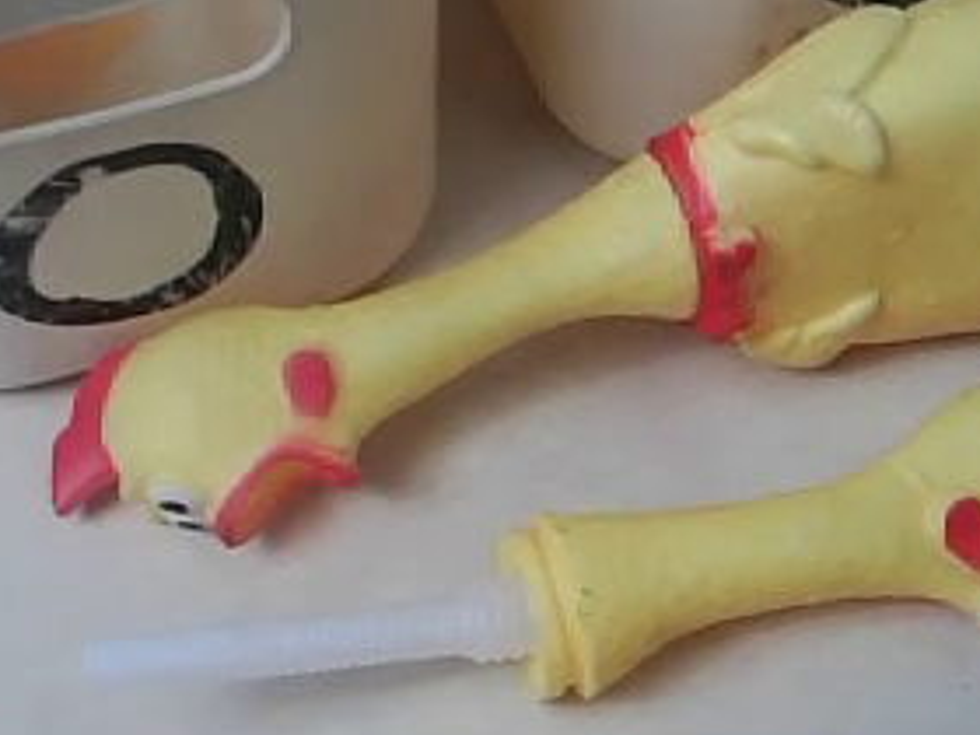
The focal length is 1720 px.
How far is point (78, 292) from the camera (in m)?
0.40
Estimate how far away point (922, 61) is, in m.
0.37
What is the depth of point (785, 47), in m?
0.42
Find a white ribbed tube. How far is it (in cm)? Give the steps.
Location: (484, 624)
Edges: (84, 654), (527, 619)
Span in the image = √((527 − 84)² + (654 − 619)²) = 444 px
Physical span ≈ 9.6 cm
Distance = focal length × physical span / span in the image = 1720 × 9.6 / 444 = 37.2 cm
